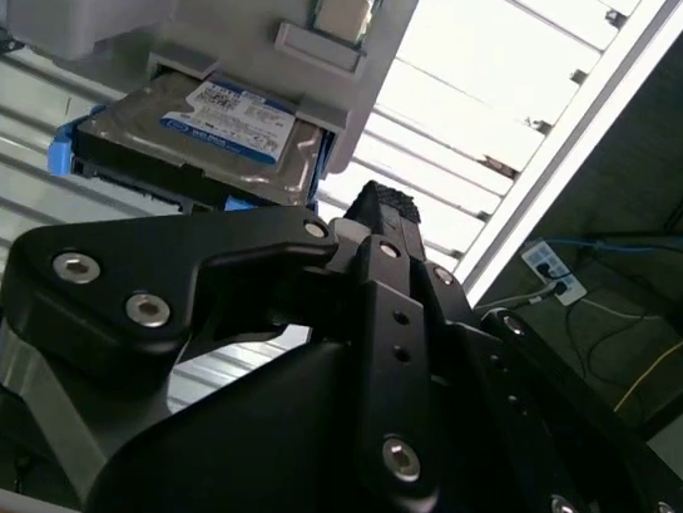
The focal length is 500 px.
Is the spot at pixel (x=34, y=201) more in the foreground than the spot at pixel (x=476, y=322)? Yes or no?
No
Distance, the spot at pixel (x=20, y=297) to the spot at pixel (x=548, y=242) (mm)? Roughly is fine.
1396 mm
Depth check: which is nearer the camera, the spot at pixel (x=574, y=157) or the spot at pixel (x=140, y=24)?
The spot at pixel (x=140, y=24)
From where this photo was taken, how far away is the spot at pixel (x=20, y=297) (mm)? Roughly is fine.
70 mm
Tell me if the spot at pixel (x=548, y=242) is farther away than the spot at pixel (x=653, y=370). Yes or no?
No
